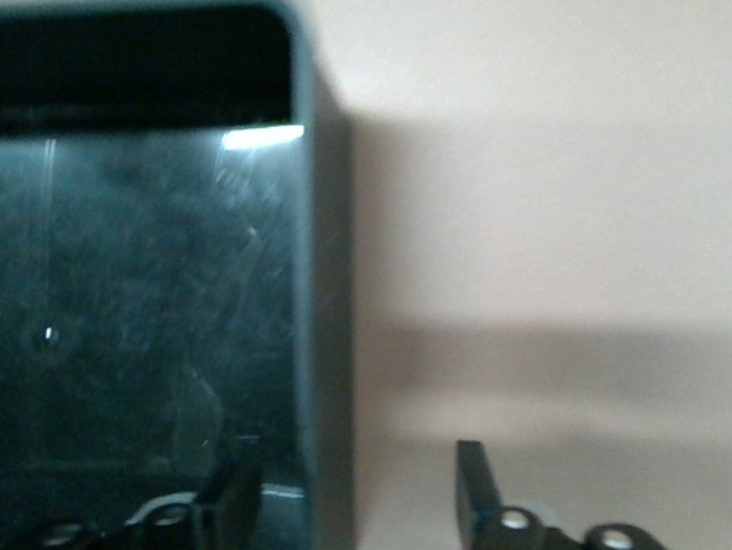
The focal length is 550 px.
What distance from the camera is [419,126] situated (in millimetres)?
245

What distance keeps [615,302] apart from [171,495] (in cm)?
22.8

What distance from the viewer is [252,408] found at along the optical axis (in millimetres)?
263

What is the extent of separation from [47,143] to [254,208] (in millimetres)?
109

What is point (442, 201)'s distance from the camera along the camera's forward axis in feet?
0.806

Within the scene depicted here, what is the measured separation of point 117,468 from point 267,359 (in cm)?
9.6

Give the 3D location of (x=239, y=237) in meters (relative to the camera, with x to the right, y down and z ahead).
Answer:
(-0.058, -0.017, 0.258)

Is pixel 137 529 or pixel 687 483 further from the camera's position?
pixel 687 483

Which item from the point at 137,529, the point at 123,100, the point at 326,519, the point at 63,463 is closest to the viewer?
the point at 137,529

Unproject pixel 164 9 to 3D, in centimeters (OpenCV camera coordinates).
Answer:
(-5.6, -7.4, 15.5)

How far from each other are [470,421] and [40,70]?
0.227 metres

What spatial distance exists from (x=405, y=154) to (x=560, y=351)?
112 millimetres

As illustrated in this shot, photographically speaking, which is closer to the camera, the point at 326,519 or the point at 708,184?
the point at 326,519

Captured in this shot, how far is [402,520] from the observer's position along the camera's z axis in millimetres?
261

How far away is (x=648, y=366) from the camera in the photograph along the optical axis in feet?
0.772

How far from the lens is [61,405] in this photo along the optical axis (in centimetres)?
28.1

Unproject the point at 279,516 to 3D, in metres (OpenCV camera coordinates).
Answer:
(-0.041, 0.115, 0.265)

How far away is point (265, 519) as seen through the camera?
0.872 ft

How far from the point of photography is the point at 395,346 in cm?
25.4

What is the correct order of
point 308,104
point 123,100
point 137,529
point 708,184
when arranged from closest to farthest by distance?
1. point 137,529
2. point 308,104
3. point 708,184
4. point 123,100

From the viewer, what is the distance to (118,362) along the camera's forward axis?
0.273 meters

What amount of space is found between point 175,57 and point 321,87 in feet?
0.233

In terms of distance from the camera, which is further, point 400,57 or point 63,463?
point 63,463
